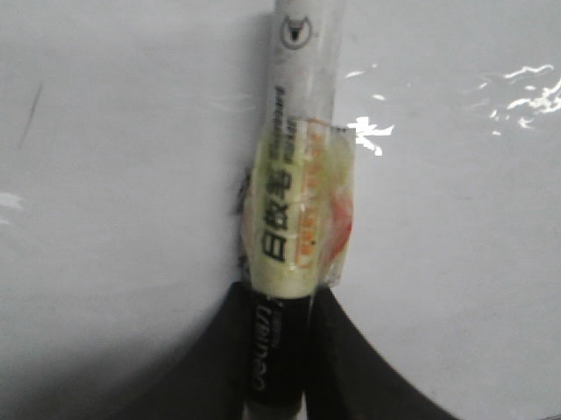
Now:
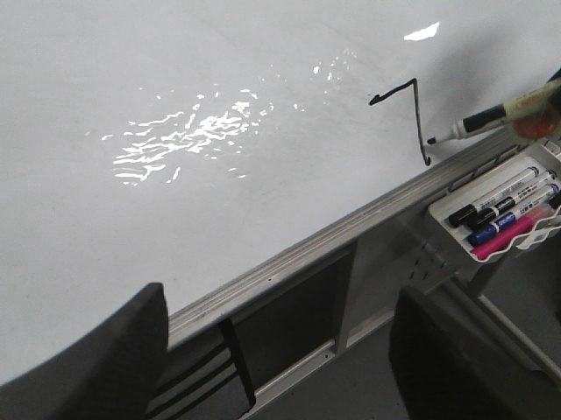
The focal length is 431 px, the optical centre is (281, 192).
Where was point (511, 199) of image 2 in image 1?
out of view
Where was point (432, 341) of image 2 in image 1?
on the gripper
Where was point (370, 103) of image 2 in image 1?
out of view
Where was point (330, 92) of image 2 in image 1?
out of view
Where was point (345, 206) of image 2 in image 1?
out of view
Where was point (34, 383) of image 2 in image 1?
on the gripper
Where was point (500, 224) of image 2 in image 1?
out of view
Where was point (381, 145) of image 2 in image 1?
out of view
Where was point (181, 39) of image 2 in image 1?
out of view
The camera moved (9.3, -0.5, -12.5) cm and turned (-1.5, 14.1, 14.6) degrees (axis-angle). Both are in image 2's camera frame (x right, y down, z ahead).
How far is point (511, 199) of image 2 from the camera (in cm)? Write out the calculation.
Match in image 1: out of view, so can't triangulate
Estimated depth ~ 51.7 cm
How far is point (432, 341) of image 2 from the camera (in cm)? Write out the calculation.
Match in image 1: it moves with the camera, so can't triangulate
Estimated depth ~ 8.9 cm
